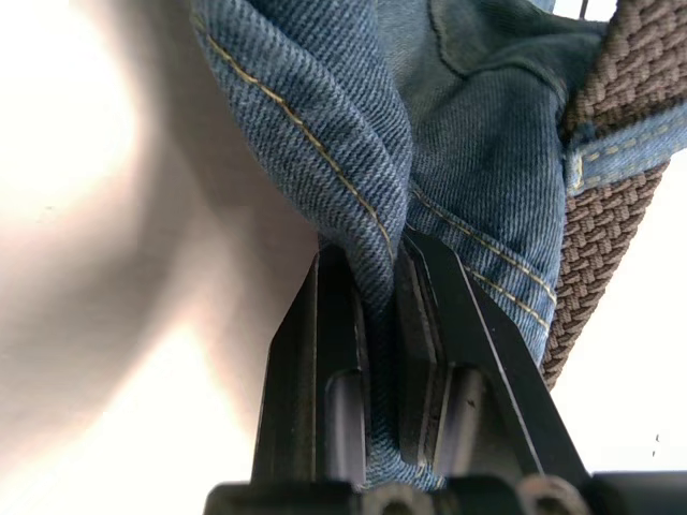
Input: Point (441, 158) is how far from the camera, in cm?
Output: Its depth is about 10.3 cm.
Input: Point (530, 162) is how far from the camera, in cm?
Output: Its depth is about 9.3 cm.
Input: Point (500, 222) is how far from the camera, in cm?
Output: Its depth is about 9.2 cm.
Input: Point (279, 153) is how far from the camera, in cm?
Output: Its depth is about 6.6 cm.
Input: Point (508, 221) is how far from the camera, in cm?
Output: Its depth is about 9.1 cm.
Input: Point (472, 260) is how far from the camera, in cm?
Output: Its depth is about 9.1 cm.
